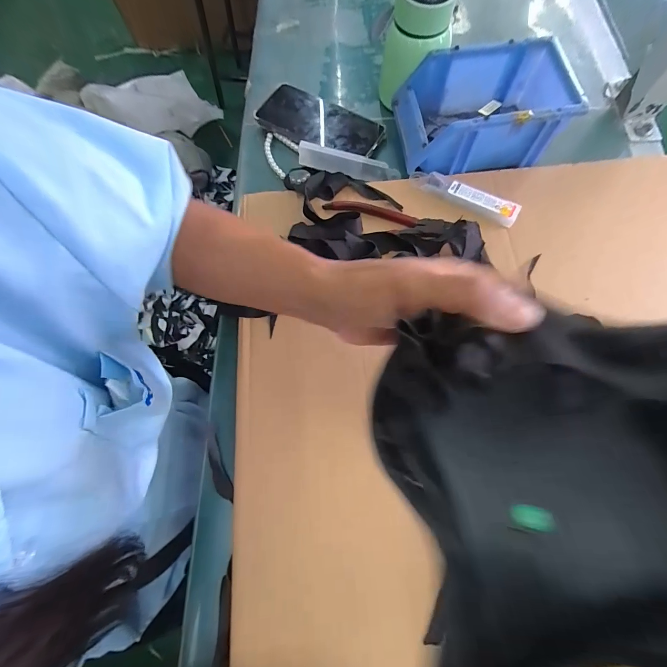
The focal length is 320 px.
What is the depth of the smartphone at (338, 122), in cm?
41.1
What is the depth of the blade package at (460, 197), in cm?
35.8
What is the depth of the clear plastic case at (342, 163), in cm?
37.8
